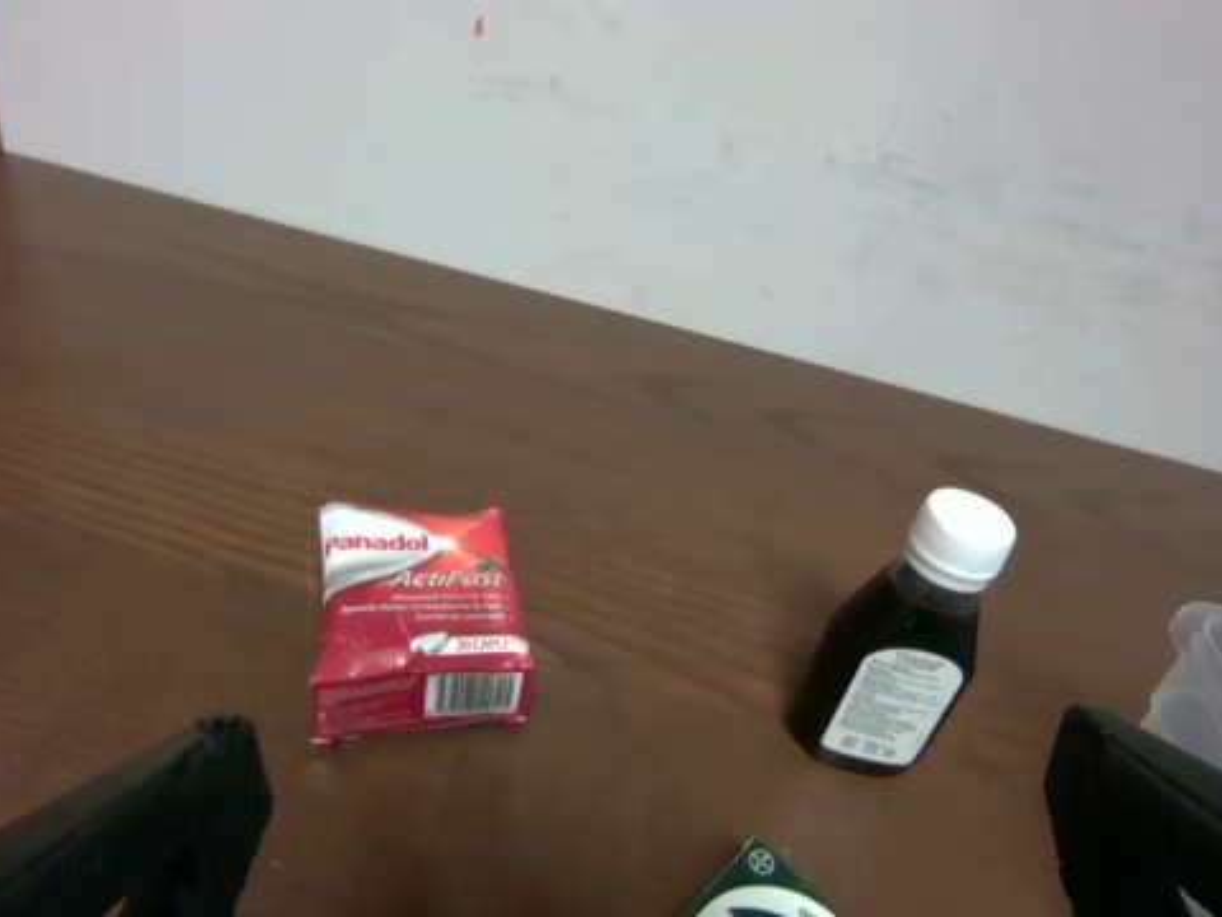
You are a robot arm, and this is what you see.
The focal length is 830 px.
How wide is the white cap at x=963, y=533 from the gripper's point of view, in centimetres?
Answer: 3.0 centimetres
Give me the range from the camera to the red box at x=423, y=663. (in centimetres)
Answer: 26.5 centimetres
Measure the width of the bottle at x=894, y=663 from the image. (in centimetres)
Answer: 4.7 centimetres
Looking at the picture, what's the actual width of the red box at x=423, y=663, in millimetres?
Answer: 64 millimetres
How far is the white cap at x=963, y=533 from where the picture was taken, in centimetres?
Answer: 25.5 centimetres
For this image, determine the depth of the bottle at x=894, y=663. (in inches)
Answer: 10.9 inches
